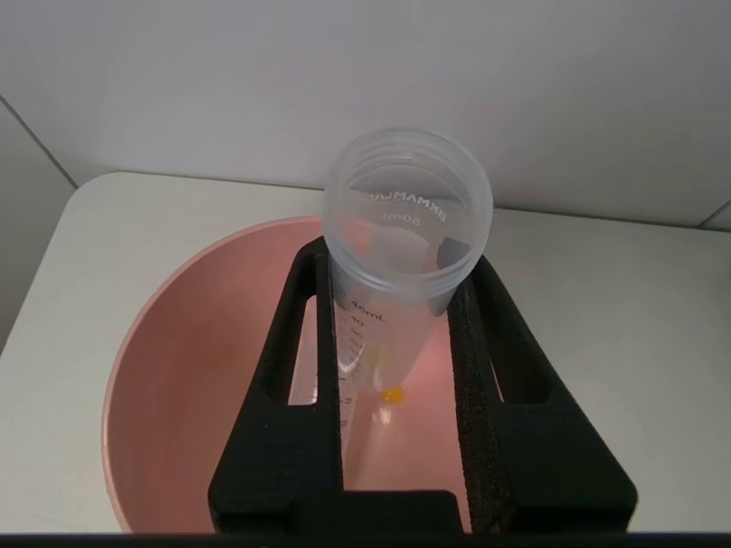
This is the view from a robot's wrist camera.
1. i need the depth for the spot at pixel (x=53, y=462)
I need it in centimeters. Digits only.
23.3
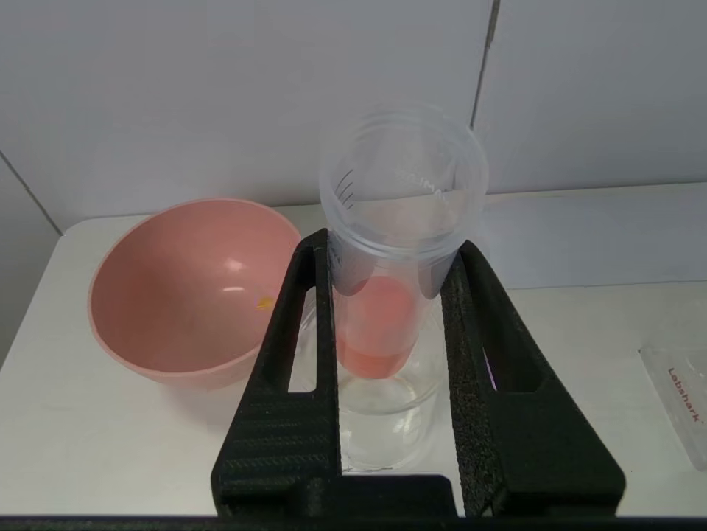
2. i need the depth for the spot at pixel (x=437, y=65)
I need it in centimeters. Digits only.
36.1
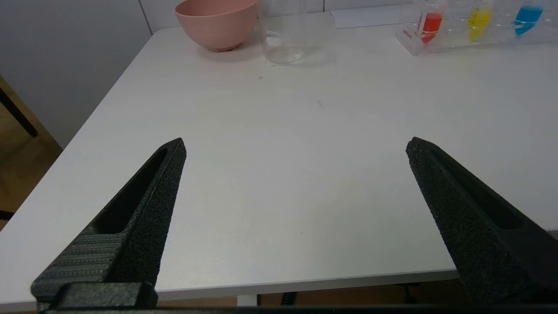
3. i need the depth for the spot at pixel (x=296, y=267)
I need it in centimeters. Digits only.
21.9
